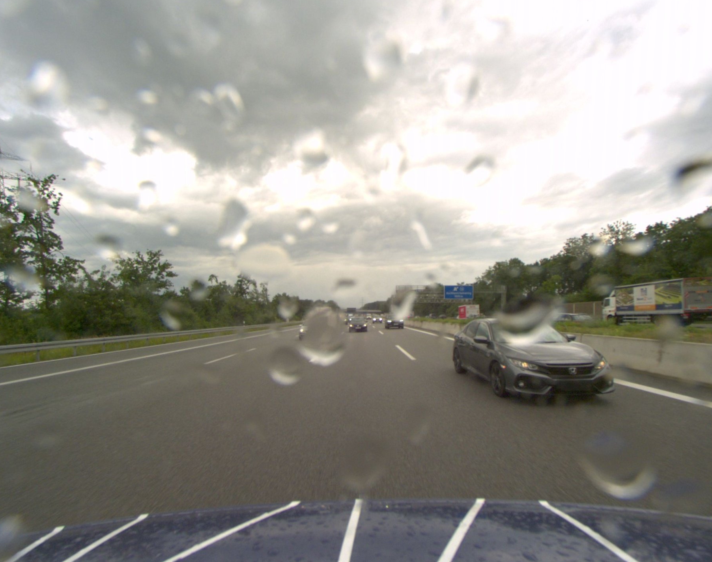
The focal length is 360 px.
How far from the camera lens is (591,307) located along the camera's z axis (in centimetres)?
5299

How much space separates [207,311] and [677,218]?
244 ft

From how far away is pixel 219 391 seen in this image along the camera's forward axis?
7985mm

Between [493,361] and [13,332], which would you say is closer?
[493,361]

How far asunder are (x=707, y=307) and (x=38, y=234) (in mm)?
50203

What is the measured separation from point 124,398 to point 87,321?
23072 mm

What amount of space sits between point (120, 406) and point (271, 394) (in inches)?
116

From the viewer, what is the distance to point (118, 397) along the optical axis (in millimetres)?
7753

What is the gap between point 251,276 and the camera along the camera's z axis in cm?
6900

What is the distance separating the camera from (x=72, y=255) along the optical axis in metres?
28.7

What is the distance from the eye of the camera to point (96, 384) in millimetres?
9538

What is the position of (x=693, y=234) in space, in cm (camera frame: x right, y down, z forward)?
(5249, -693, 5662)

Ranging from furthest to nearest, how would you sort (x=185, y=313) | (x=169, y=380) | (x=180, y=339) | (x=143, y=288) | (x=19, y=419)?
1. (x=185, y=313)
2. (x=143, y=288)
3. (x=180, y=339)
4. (x=169, y=380)
5. (x=19, y=419)

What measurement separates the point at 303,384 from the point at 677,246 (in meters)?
68.9

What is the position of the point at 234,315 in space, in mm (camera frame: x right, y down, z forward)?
(-17932, 5320, 52570)

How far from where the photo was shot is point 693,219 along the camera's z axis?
53998 millimetres

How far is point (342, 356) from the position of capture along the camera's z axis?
14.4 meters

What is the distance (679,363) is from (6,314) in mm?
33468

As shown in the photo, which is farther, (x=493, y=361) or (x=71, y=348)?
(x=71, y=348)

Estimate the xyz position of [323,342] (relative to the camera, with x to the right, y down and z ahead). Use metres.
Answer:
(-2.09, 3.96, 22.21)

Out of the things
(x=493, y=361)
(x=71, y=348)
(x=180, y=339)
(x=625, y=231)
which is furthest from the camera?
(x=625, y=231)

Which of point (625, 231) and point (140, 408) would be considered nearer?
point (140, 408)

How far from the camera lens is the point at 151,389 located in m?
8.60
